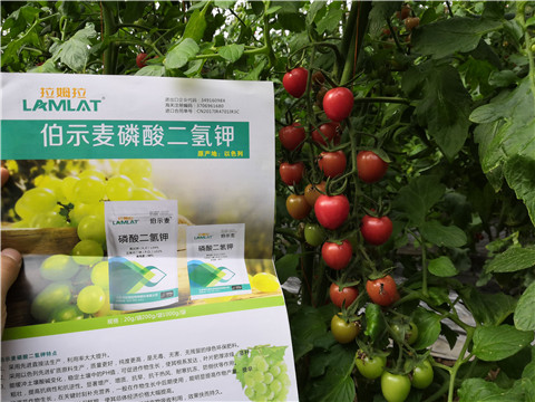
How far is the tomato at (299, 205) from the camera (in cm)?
43.0
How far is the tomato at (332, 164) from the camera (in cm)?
42.5
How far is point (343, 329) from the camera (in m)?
0.392
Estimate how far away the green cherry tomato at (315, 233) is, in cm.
44.5
